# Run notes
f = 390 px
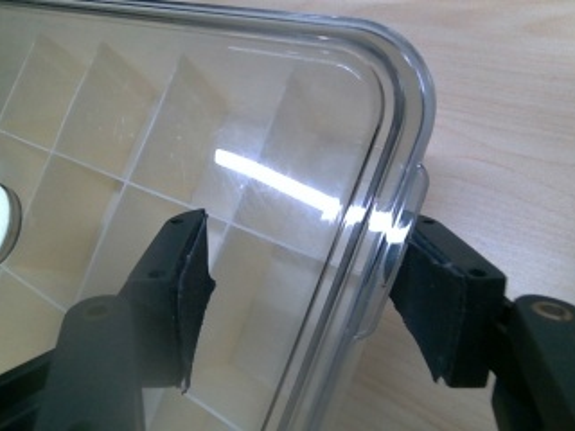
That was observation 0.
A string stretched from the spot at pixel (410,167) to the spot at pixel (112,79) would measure 18 cm.
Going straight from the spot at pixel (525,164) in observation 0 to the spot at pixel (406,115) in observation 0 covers 8 cm.
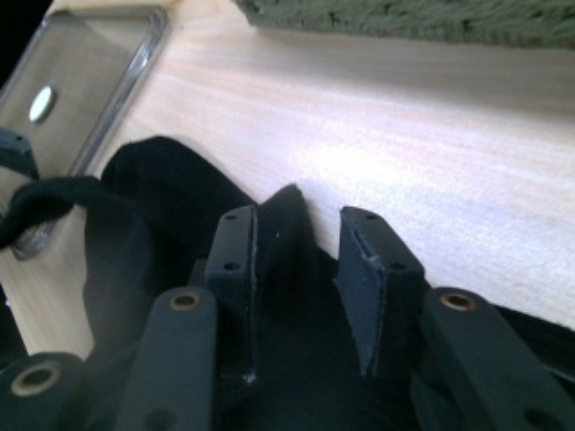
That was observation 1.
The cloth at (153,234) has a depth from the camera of 18 cm.
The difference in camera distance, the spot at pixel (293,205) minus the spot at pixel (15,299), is -11 cm.
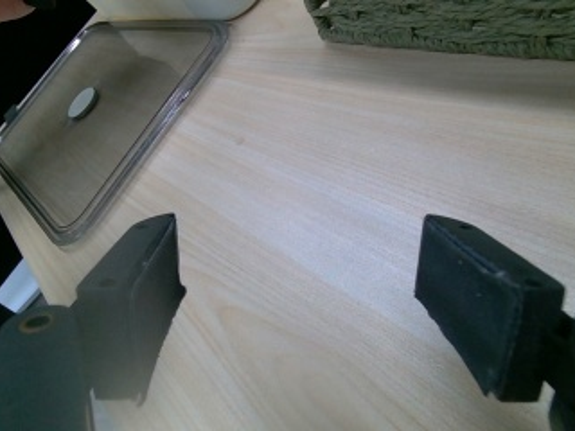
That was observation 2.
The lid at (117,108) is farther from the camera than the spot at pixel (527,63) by 16 cm.
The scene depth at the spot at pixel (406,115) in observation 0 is 11 cm.
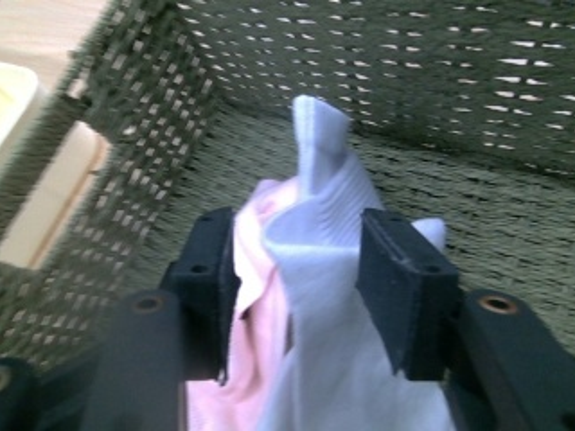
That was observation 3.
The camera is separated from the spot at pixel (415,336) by 7 cm.
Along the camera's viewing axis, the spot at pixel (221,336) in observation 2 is 17 cm out.
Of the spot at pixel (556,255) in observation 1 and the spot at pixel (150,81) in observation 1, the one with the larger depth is the spot at pixel (150,81) in observation 1.
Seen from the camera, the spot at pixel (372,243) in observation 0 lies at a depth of 10 cm.
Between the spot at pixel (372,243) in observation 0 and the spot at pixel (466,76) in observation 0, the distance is 12 cm.
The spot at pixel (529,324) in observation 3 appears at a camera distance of 6 cm.
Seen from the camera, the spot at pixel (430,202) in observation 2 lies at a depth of 15 cm.
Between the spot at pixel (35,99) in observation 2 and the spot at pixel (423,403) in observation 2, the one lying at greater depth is the spot at pixel (35,99) in observation 2.
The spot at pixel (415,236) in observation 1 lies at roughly 12 cm from the camera.
